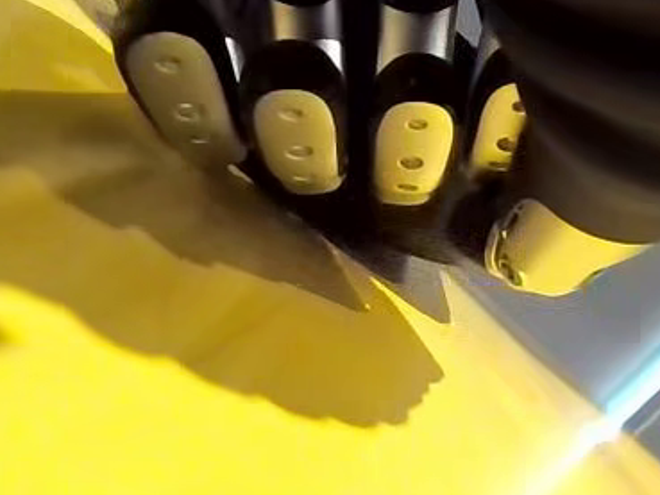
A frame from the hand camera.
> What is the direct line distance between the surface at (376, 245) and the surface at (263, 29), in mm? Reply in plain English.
Between the surface at (376, 245) and the surface at (263, 29), the distance is 69 mm.
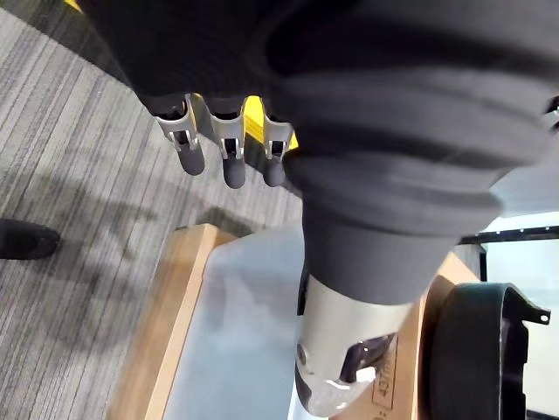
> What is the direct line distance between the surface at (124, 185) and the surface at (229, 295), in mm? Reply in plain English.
Between the surface at (124, 185) and the surface at (229, 295), the distance is 367 mm.
